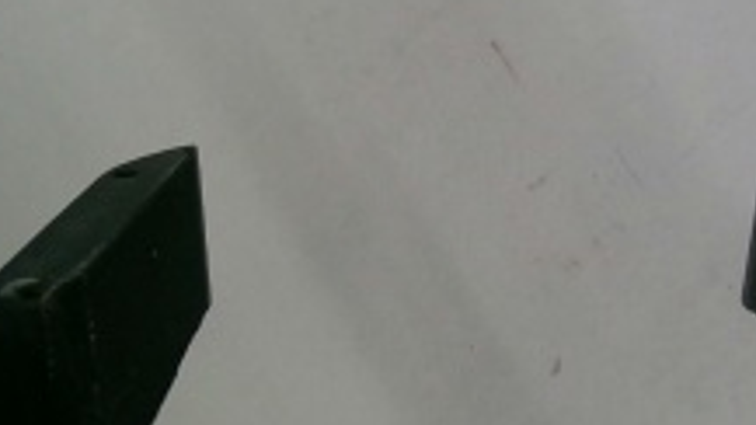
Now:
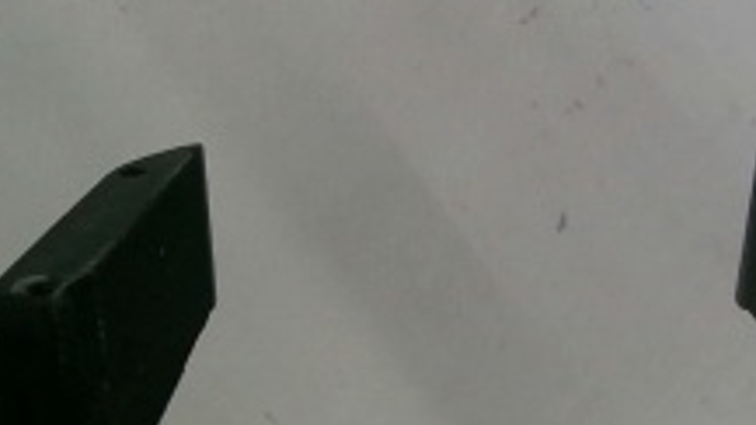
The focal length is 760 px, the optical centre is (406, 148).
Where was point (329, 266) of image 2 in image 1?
[345, 392]
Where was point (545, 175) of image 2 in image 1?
[541, 324]
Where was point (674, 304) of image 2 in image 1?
out of view
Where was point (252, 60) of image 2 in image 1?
[295, 206]
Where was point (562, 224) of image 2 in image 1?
[555, 369]
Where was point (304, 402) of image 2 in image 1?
out of view
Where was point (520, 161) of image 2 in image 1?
[521, 310]
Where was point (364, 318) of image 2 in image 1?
out of view
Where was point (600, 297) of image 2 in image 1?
out of view
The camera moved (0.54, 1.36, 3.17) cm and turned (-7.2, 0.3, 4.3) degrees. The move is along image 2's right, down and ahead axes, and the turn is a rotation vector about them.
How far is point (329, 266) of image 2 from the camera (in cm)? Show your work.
Same point in image 1: (345, 392)
Lens distortion: small
Corrected for the turn = (345, 392) rotated by (7.2, -0.3, -4.3) degrees = (357, 294)
Shift in x = 357 − 329 = 28 px
Pixels from centre = 357 − 406 = -49 px
Depth = (focal length × move right − pixels from centre × move ahead) / shift = (760 × 0.54 − (-49) × 3.17) / 28 = (410.4 − (-155.33)) / 28 = 565.73 / 28 = 20.2 cm
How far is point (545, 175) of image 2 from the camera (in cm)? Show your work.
Same point in image 1: (541, 324)
Lens distortion: small
Corrected for the turn = (541, 324) rotated by (7.2, -0.3, -4.3) degrees = (543, 216)
Shift in y = 216 − 175 = 41 px
Pixels from centre = 216 − 148 = 68 px
Depth = (focal length × move down − pixels from centre × move ahead) / shift = (760 × 1.36 − 68 × 3.17) / 41 = (1033.6 − 215.56) / 41 = 818.04 / 41 = 20.0 cm
